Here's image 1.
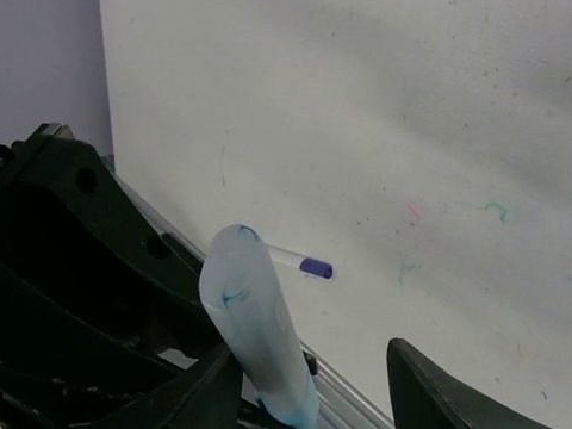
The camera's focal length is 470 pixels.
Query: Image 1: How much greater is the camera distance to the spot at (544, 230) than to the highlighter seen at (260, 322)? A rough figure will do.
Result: 147 millimeters.
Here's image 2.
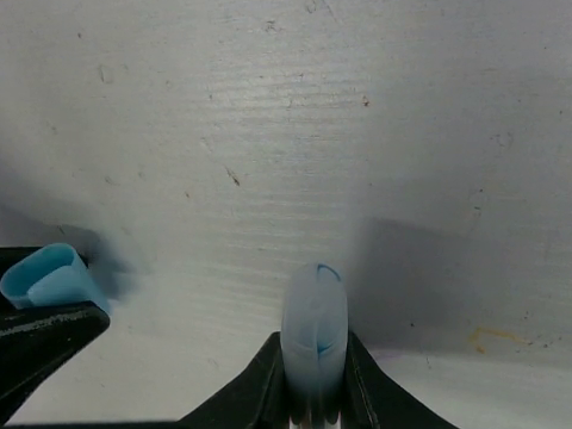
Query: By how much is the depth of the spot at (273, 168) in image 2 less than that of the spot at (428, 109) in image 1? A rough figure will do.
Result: 176 millimeters.
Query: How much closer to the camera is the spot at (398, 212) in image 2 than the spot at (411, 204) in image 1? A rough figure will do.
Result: 212 millimeters.
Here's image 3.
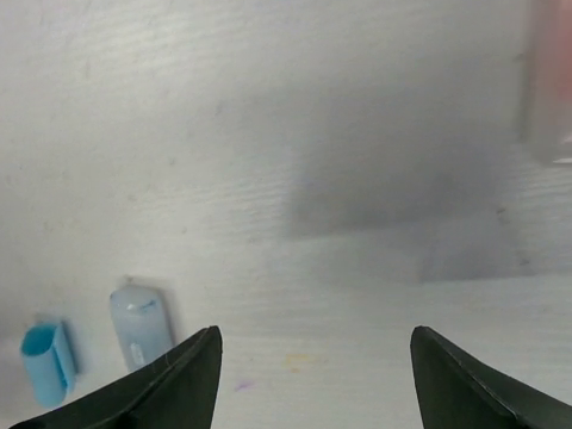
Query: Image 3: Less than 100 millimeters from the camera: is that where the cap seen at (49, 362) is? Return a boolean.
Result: False
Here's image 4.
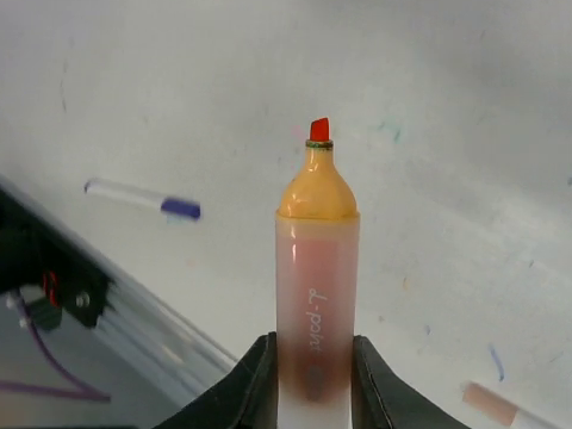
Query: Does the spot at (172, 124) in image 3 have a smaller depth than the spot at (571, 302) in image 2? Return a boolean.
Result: False
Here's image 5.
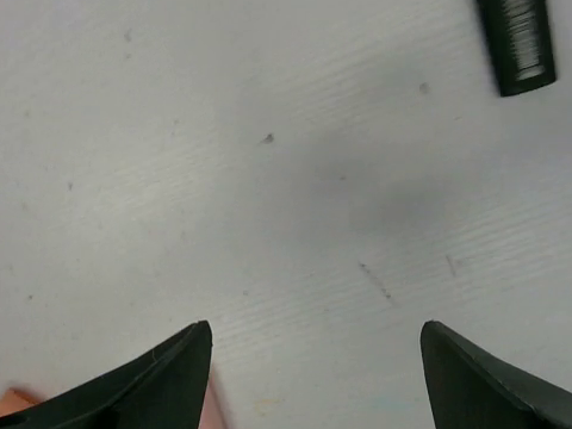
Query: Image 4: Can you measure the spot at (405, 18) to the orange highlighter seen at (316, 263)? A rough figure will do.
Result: 179 millimeters.
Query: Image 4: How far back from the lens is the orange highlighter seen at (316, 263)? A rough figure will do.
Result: 127 millimeters.
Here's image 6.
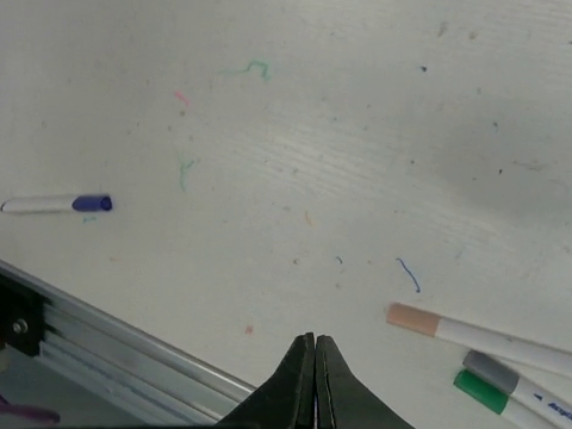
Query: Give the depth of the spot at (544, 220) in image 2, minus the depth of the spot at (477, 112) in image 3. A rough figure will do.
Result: -36 millimeters.
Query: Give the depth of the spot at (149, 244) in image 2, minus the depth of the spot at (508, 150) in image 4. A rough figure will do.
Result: -81 millimeters.
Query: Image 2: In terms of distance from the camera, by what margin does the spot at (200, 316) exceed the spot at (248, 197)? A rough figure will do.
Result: 43 millimeters.
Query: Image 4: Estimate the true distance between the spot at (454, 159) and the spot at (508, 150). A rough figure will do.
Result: 28 millimeters.
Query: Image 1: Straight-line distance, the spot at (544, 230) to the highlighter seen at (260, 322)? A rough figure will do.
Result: 214 millimeters.
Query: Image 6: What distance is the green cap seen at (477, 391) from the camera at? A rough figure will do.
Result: 262 millimeters.
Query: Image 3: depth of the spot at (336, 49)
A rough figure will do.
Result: 139 millimeters.
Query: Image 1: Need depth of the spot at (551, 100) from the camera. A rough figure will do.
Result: 239 millimeters.
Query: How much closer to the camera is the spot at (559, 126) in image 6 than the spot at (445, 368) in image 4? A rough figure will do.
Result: 68 millimeters.
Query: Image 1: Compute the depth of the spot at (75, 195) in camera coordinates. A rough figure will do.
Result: 142 millimeters.
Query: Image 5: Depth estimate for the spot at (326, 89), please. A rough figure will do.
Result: 222 millimeters.
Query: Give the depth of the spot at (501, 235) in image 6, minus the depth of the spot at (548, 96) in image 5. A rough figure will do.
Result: 44 millimeters.
